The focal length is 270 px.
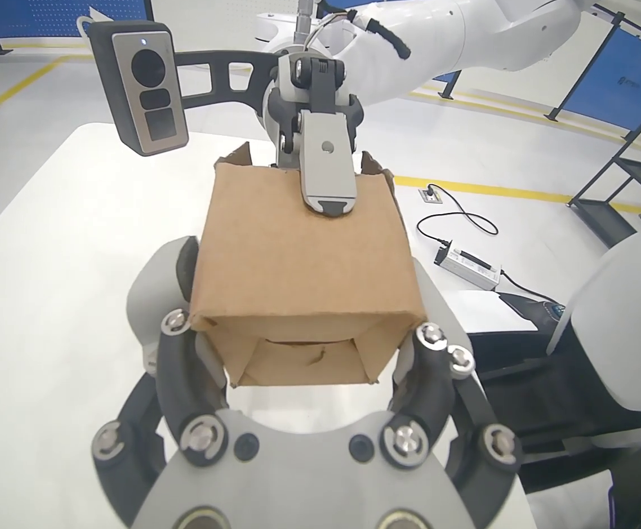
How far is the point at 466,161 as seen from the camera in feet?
6.692

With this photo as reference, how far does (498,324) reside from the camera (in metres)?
0.687

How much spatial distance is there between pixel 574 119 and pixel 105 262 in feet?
16.124

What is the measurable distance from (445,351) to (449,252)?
130.0 cm

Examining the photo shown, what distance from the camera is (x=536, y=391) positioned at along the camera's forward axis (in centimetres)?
59.3

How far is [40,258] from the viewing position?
28.2 cm

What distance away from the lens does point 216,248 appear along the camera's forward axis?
0.093 metres

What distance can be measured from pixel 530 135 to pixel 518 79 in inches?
34.39

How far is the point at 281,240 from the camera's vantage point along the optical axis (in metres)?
0.098

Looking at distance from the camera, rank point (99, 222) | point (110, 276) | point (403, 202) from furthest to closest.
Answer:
point (403, 202) → point (99, 222) → point (110, 276)

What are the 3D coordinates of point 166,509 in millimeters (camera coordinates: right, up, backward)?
(-29, -47, -48)

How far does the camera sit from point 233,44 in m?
2.325

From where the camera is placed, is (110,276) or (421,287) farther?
(110,276)

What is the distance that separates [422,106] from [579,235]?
5.877 feet

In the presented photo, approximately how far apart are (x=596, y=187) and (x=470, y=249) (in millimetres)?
1639

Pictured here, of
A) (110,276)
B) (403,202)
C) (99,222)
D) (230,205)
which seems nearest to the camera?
(230,205)

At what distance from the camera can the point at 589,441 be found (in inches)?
21.93

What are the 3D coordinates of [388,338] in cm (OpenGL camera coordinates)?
(2.6, -2.8, -10.3)

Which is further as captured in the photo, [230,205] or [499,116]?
[499,116]

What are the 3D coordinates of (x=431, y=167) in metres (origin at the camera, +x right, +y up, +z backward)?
(0.783, 0.681, -1.899)

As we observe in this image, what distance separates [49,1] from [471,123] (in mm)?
3892

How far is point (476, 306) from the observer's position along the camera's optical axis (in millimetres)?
723
